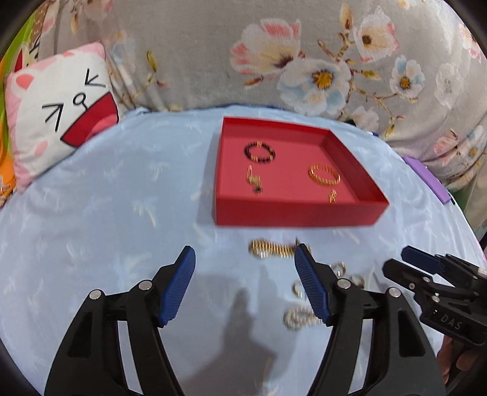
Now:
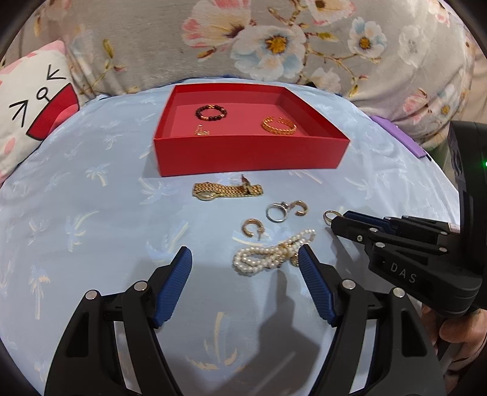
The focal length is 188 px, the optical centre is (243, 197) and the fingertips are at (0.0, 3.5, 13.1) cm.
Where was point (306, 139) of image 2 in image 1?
[349, 205]
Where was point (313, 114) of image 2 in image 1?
[355, 165]
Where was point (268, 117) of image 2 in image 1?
[314, 164]
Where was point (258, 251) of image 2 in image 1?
[304, 310]
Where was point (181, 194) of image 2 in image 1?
[237, 249]
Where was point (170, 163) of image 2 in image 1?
[227, 215]
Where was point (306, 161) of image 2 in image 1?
[348, 221]
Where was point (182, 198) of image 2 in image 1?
[238, 253]
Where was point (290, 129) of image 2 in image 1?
[335, 181]
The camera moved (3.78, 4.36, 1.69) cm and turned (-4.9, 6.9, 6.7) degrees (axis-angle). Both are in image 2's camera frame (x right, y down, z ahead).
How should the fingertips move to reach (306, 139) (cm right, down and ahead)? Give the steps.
In image 1: (349, 205)
Lens distortion: too large to triangulate
Depth by eye ≈ 20.0 cm
Right of the camera ≈ 7.2 cm
Down from the camera ≈ -6.8 cm
Offset = (right, down, depth) − fingertips = (7.2, -6.8, 20.0) − (0.0, 3.5, 13.1) = (7.2, -10.3, 6.9) cm
Between the fingers? no
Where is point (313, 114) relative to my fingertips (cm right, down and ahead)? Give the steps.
In image 1: (355, 165)
Lens distortion: too large to triangulate
Depth by eye ≈ 28.4 cm
Right of the camera ≈ 12.0 cm
Down from the camera ≈ -14.3 cm
Offset = (right, down, depth) − fingertips = (12.0, -14.3, 28.4) − (0.0, 3.5, 13.1) = (12.0, -17.8, 15.3) cm
Between the fingers? no
